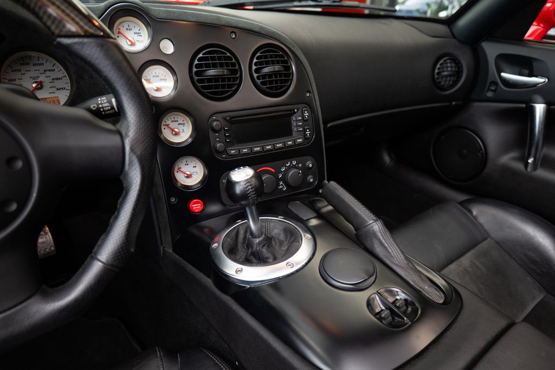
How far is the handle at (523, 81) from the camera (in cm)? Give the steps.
Endpoints: (499, 76), (548, 81)
True span ≈ 11.1 cm
Span in the image = √((548 − 499)² + (81 − 76)²) = 49 px
Focal length ≈ 310 px
Distance = focal length × true span ÷ span in the image = 310 × 11.1 ÷ 49 = 70.2 cm
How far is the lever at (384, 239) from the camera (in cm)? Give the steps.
Endpoints: (322, 182), (443, 303)
True span ≈ 22.6 cm
Span in the image = √((443 − 322)² + (303 − 182)²) = 171 px
Distance = focal length × true span ÷ span in the image = 310 × 22.6 ÷ 171 = 41.0 cm
